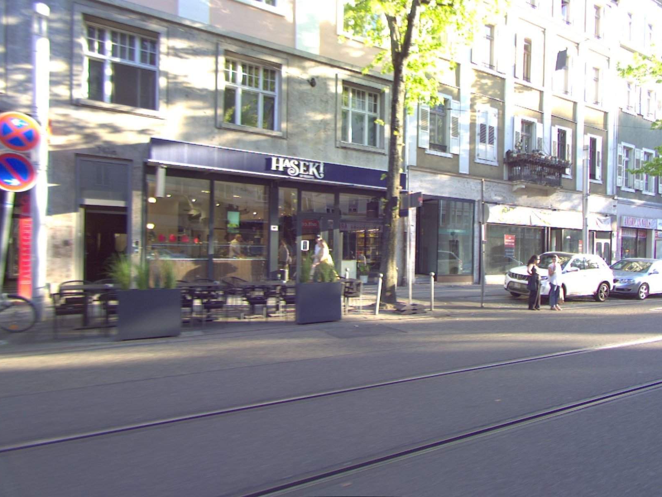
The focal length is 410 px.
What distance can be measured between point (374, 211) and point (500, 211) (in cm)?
606

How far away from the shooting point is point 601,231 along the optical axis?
2243 centimetres

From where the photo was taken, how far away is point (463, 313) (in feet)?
32.3

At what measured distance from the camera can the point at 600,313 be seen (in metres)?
9.99

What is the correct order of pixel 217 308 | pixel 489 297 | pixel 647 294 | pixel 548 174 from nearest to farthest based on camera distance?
1. pixel 217 308
2. pixel 489 297
3. pixel 647 294
4. pixel 548 174

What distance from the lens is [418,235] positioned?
17.5 metres

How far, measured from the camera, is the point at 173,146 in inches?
439

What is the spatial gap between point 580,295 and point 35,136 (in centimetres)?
1582

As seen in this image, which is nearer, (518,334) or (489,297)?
(518,334)

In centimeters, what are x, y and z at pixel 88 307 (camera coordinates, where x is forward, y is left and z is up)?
(831, 475, -112)

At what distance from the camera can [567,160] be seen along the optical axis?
67.9ft

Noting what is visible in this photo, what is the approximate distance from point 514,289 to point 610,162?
575 inches

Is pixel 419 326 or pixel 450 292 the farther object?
pixel 450 292

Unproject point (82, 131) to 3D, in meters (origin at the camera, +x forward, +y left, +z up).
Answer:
(11.15, 6.50, 2.95)

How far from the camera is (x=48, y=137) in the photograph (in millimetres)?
10840

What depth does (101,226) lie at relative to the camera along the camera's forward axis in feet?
79.5

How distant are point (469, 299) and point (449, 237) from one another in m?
6.35

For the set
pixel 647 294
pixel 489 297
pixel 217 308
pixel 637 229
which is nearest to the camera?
pixel 217 308

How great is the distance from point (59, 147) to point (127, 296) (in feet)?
20.2

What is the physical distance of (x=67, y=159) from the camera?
1103cm

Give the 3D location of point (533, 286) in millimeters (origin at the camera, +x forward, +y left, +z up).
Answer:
(11302, -5797, -1041)

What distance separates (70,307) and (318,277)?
4.48 m

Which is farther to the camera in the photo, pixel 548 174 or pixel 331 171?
pixel 548 174
